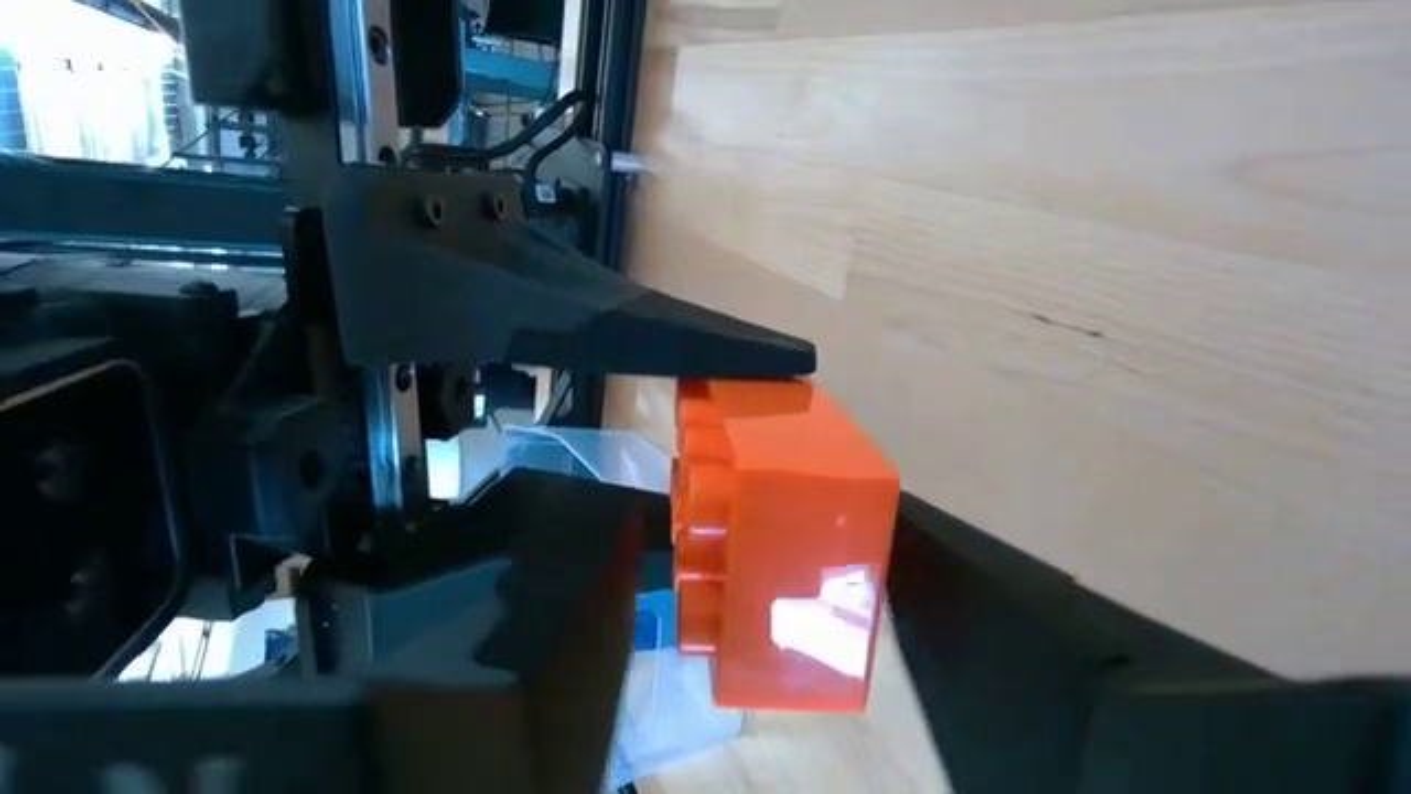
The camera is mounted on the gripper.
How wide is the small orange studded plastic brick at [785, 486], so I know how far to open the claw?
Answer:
I'd say 2.6cm.
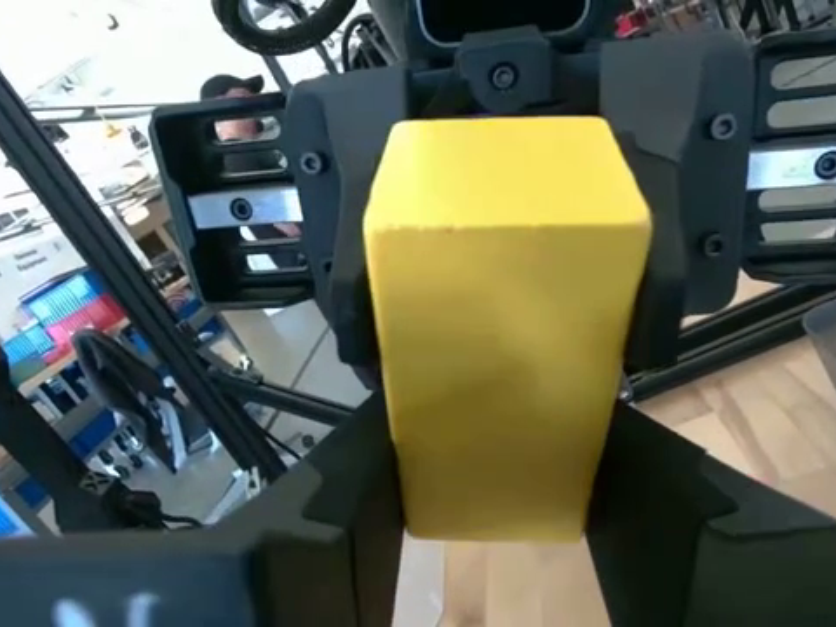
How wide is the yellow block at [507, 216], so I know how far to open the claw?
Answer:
I'd say 3.0cm.
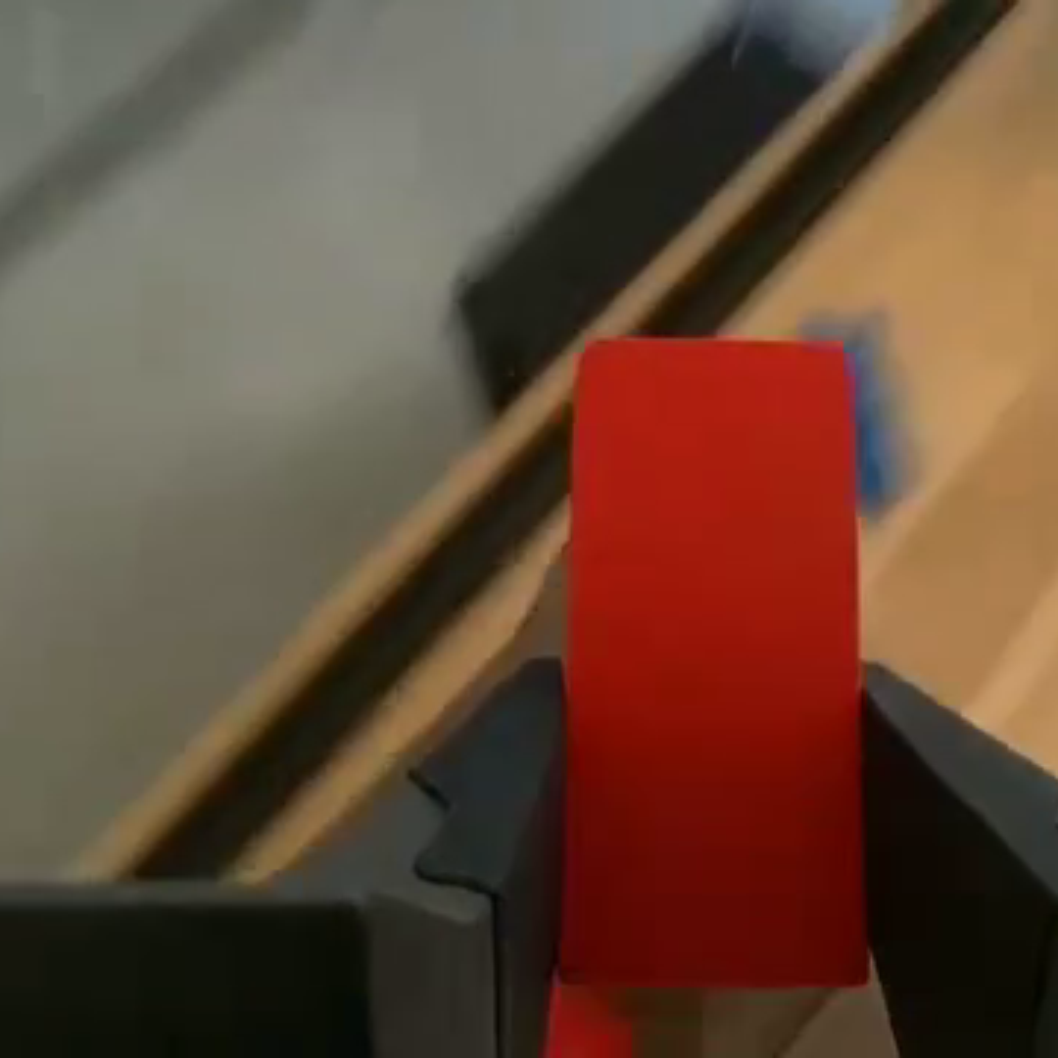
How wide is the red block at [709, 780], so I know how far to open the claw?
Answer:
I'd say 2.8cm.
